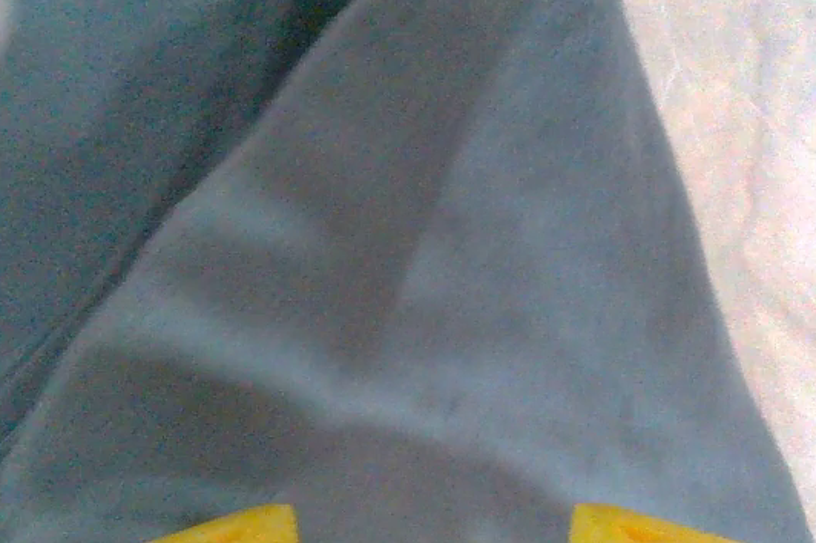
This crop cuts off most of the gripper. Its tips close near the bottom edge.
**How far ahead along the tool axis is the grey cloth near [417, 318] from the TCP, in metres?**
0.028 metres

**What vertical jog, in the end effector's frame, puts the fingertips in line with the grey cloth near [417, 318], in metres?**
up by 0.024 metres

